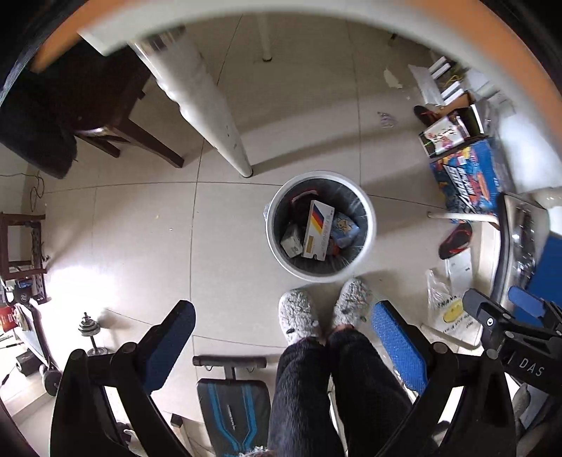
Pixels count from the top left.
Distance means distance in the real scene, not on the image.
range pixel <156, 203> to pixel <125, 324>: 58.5 centimetres
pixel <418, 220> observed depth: 73.4 centimetres
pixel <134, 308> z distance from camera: 74.4 centimetres
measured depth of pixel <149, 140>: 49.7 centimetres
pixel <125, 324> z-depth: 74.8 centimetres
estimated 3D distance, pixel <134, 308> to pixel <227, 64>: 115.5 centimetres
